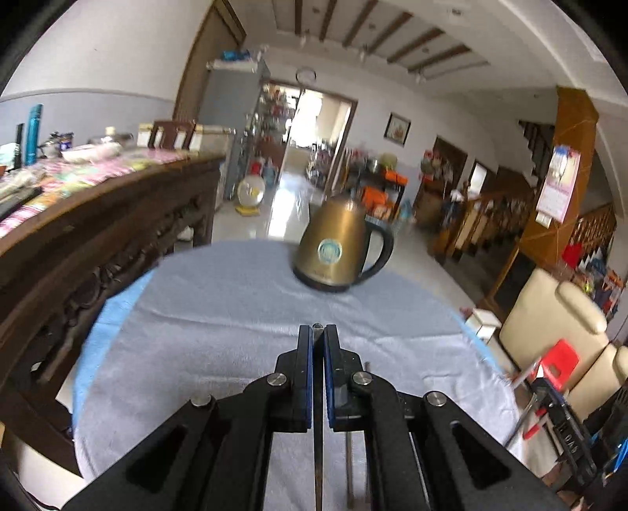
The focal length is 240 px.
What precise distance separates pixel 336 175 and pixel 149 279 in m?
4.514

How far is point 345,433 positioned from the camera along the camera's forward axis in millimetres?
267

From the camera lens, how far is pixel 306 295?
0.521m

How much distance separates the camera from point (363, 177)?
393.6 centimetres

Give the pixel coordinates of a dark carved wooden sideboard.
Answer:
(98,236)

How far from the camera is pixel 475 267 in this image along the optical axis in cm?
256.7

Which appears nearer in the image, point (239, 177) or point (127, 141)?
point (127, 141)

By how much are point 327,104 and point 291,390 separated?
502.6 cm

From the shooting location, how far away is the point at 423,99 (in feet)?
11.768

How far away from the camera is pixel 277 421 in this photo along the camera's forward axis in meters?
0.061

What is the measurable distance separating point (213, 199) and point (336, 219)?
1.936 ft

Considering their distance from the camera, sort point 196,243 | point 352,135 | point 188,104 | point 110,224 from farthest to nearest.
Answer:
point 352,135 > point 188,104 > point 196,243 > point 110,224

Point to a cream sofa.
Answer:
(550, 322)

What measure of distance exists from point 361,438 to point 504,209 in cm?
386.4

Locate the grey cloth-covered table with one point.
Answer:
[204,315]

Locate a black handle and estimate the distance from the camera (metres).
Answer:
(387, 248), 0.545 metres

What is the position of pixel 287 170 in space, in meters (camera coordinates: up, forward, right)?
(2.061, 4.688, -0.531)

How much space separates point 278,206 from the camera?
304.7 centimetres

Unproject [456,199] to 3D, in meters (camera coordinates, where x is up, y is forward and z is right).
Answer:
(0.898, 2.628, 1.847)

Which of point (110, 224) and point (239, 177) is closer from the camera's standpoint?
point (110, 224)

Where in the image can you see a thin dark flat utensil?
(318, 440)

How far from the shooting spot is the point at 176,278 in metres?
0.438
